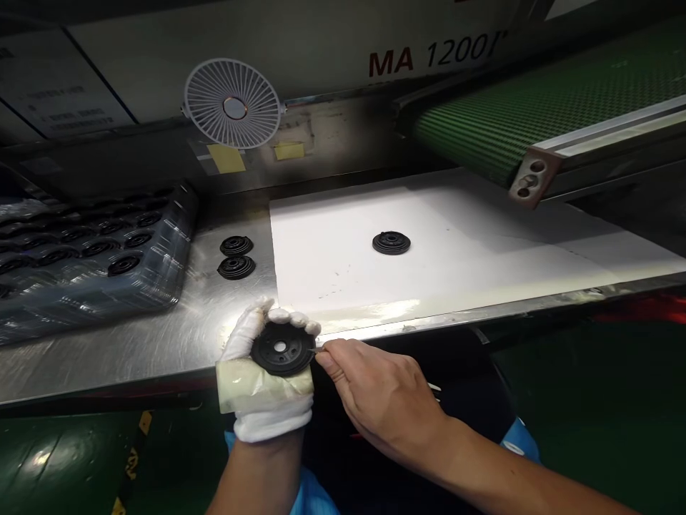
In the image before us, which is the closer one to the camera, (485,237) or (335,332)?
(335,332)

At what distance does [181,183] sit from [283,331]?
1.861 feet

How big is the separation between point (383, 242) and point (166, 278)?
36.1 centimetres

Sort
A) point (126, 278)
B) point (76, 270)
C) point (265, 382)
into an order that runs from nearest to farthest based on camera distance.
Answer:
point (265, 382)
point (126, 278)
point (76, 270)

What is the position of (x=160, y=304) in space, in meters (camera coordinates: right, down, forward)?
(-0.281, 0.096, 0.313)

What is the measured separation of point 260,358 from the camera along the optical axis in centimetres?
20.4

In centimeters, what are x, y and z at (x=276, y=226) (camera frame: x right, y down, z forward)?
(-14.5, -8.8, 47.0)

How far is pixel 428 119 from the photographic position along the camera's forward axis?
1.207 feet

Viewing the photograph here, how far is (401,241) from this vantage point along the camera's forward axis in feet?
1.31

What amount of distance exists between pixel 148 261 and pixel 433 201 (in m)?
0.56

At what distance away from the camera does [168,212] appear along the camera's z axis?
0.41m

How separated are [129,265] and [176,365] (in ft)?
0.69

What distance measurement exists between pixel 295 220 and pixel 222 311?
0.28m

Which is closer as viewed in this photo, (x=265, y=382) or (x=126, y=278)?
(x=265, y=382)

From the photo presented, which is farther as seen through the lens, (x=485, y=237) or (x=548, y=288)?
(x=485, y=237)

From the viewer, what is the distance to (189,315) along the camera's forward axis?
0.31 metres

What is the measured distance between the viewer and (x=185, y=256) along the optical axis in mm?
399

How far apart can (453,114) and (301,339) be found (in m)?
0.44

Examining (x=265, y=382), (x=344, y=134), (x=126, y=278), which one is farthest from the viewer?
(x=344, y=134)

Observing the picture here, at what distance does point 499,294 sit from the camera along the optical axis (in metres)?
0.33

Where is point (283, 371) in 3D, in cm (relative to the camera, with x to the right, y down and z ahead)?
(-5.5, 13.8, 20.2)

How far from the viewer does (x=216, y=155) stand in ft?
1.78

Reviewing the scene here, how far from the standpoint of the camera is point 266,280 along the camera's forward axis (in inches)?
14.12
